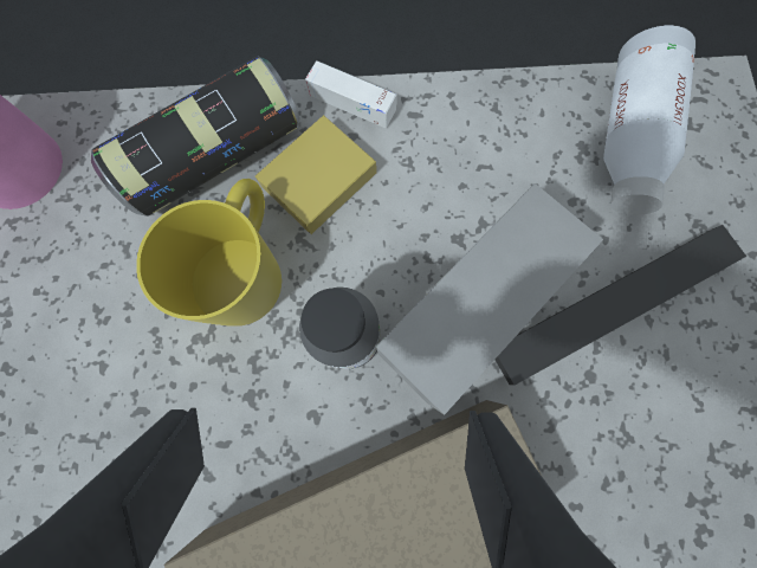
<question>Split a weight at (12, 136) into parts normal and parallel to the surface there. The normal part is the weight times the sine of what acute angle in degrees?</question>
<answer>2 deg</answer>
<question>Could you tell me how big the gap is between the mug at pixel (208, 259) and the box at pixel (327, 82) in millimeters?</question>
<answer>97 millimeters</answer>
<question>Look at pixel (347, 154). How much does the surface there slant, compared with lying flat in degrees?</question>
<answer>0 deg</answer>
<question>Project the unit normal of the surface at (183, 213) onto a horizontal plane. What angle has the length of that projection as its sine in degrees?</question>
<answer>87 deg</answer>
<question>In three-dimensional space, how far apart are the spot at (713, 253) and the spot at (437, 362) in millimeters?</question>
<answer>226 millimeters</answer>
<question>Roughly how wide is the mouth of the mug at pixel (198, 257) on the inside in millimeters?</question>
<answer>66 millimeters</answer>
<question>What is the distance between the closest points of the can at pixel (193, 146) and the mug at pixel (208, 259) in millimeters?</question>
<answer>32 millimeters</answer>
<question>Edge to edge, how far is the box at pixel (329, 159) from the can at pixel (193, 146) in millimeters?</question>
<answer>7 millimeters</answer>
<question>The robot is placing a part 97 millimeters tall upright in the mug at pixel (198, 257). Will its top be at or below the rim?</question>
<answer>No</answer>
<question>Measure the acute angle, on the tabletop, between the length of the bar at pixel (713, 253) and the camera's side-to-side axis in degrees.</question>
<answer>28 deg</answer>
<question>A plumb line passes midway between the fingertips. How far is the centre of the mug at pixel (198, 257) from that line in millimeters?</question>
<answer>122 millimeters</answer>
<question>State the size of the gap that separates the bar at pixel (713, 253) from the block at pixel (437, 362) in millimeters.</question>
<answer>6 millimeters</answer>
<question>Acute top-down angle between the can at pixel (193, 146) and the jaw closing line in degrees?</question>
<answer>34 deg</answer>
